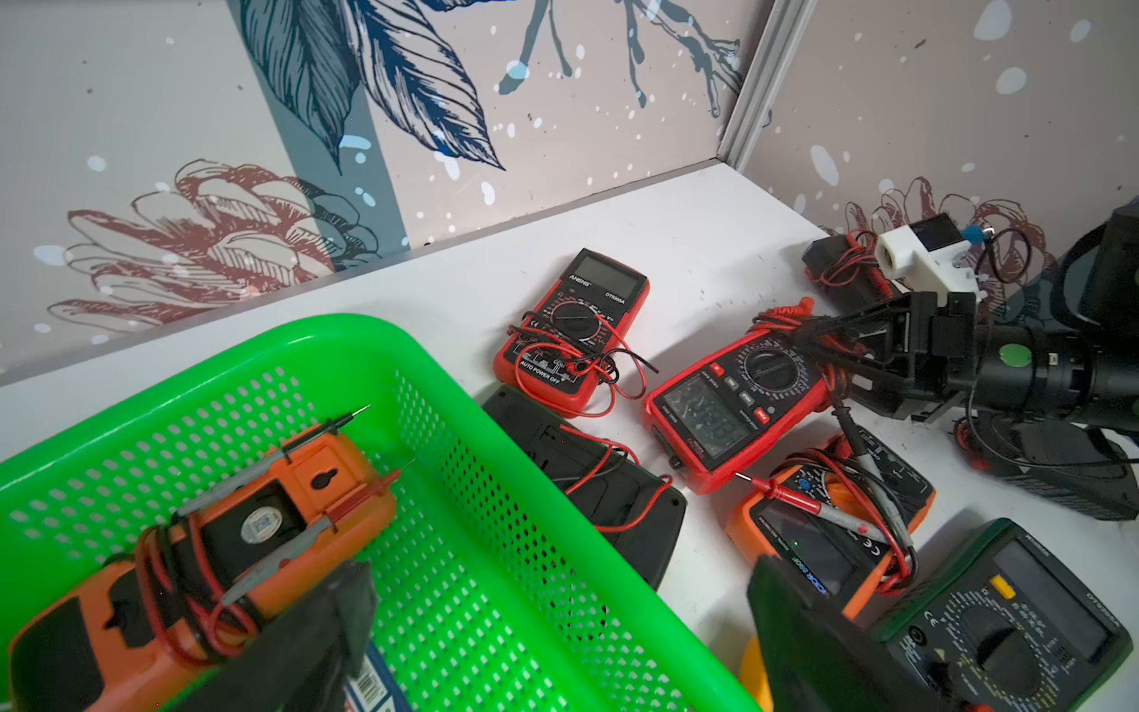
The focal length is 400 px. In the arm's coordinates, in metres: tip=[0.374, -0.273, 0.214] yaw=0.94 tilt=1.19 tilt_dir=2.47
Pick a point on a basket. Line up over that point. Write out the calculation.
Basket: at (519, 619)
Going straight down, the gripper lands at: (531, 663)
Gap right in the image ≈ -0.008 m
Gap up in the image ≈ 0.021 m
Image right, in the arm's axes = (cos(yaw), sin(yaw)) = (cos(0.94), sin(0.94)) = (0.590, 0.808)
Image up, in the arm's axes = (-sin(yaw), cos(yaw)) = (-0.808, 0.590)
Move = gap right · image right + gap up · image up = -0.008 · (0.590, 0.808) + 0.021 · (-0.808, 0.590) = (-0.022, 0.006) m
Goal = tip + move = (0.374, -0.273) + (-0.022, 0.006) = (0.352, -0.267) m
Length of the move = √((-0.022)² + 0.006²) = 0.023 m
Lined up before moving (within 0.02 m)? 0.023 ≥ 0.02, so no
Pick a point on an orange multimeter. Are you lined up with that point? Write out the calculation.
Orange multimeter: at (844, 562)
Going straight down, the gripper lands at: (531, 663)
Gap right in the image ≈ 0.200 m
Gap up in the image ≈ 0.047 m
Image right, in the arm's axes = (cos(yaw), sin(yaw)) = (cos(0.94), sin(0.94)) = (0.590, 0.808)
Image up, in the arm's axes = (-sin(yaw), cos(yaw)) = (-0.808, 0.590)
Move = gap right · image right + gap up · image up = 0.200 · (0.590, 0.808) + 0.047 · (-0.808, 0.590) = (0.080, 0.189) m
Goal = tip + move = (0.374, -0.273) + (0.080, 0.189) = (0.454, -0.084) m
Length of the move = √(0.080² + 0.189²) = 0.205 m
Lined up (within 0.02 m)? 0.205 ≥ 0.02, so no
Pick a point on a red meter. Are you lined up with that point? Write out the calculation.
Red meter: at (583, 315)
Going straight down, the gripper lands at: (531, 663)
Gap right in the image ≈ 0.037 m
Gap up in the image ≈ 0.245 m
Image right, in the arm's axes = (cos(yaw), sin(yaw)) = (cos(0.94), sin(0.94)) = (0.590, 0.808)
Image up, in the arm's axes = (-sin(yaw), cos(yaw)) = (-0.808, 0.590)
Move = gap right · image right + gap up · image up = 0.037 · (0.590, 0.808) + 0.245 · (-0.808, 0.590) = (-0.176, 0.174) m
Goal = tip + move = (0.374, -0.273) + (-0.176, 0.174) = (0.198, -0.099) m
Length of the move = √((-0.176)² + 0.174²) = 0.247 m
Lined up (within 0.02 m)? 0.247 ≥ 0.02, so no
